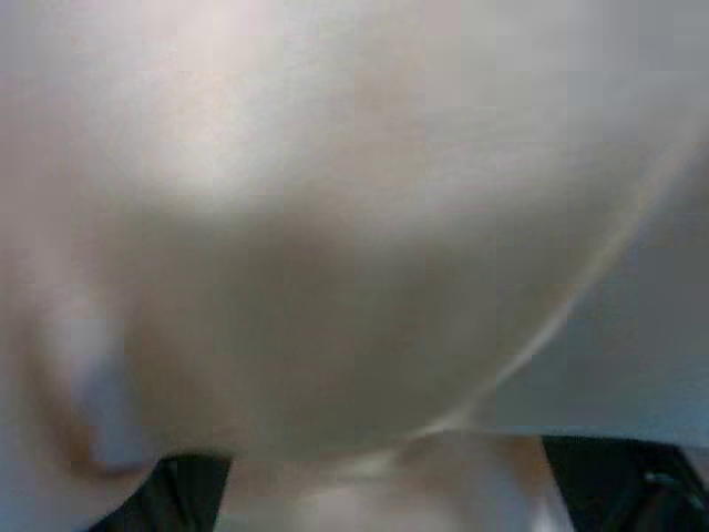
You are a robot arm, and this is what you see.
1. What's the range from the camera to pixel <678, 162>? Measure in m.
approx. 0.088 metres
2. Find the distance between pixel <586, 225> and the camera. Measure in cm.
approx. 8.7 centimetres
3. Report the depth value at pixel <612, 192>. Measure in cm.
approx. 8.9 centimetres
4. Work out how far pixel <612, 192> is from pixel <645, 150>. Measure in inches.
approx. 0.4 inches
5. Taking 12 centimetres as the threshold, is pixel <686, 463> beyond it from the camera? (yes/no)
no
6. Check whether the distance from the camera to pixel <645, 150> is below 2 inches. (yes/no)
no
